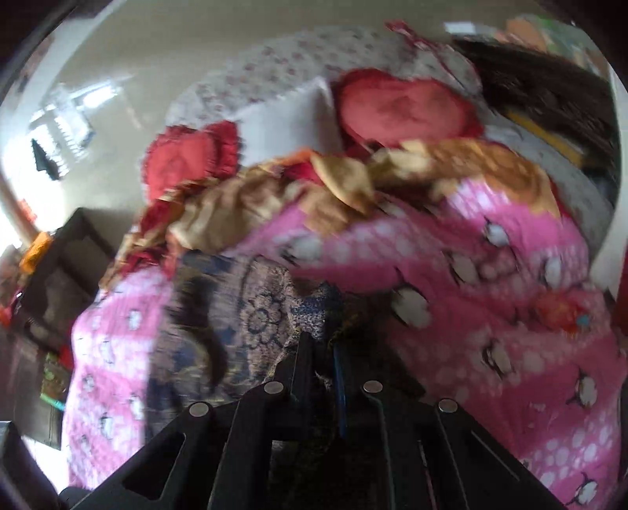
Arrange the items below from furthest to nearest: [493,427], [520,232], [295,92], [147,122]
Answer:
[147,122] > [295,92] > [520,232] > [493,427]

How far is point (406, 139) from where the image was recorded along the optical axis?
19.27 inches

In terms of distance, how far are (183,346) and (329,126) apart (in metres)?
0.627

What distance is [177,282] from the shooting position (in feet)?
0.724

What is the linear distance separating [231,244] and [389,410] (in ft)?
0.943

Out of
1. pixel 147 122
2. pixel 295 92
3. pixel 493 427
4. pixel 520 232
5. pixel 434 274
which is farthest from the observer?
pixel 147 122

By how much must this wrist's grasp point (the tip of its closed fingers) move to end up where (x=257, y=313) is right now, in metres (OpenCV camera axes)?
(-0.040, -0.013, 0.027)

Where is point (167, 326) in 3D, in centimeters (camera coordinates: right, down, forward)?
(-13.8, 4.5, 19.2)

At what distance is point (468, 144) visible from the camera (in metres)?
0.264

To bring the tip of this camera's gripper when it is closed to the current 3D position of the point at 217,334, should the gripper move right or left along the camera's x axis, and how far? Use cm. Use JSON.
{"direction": "left", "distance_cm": 7.7}

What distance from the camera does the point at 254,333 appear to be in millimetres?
152

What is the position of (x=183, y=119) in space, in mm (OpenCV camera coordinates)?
(-458, -549, 607)

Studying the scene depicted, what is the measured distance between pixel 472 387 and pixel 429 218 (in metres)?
0.223

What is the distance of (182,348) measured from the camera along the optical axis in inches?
6.95

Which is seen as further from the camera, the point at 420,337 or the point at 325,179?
the point at 325,179

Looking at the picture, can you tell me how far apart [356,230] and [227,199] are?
0.191 metres

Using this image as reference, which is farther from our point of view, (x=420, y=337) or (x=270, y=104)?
(x=270, y=104)

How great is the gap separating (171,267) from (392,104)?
640 millimetres

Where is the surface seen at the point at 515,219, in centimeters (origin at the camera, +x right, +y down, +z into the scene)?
(26.3, -7.7, 23.3)

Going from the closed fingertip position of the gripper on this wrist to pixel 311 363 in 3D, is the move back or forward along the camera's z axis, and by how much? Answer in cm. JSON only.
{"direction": "back", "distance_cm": 3.8}

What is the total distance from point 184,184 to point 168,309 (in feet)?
1.277

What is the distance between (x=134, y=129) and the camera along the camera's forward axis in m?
0.771

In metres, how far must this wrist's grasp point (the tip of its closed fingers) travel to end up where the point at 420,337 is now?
0.098

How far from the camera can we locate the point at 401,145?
0.335 meters

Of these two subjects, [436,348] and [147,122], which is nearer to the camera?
[436,348]

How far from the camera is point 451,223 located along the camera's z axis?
29.9 cm

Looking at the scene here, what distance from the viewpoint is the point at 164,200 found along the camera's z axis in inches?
13.07
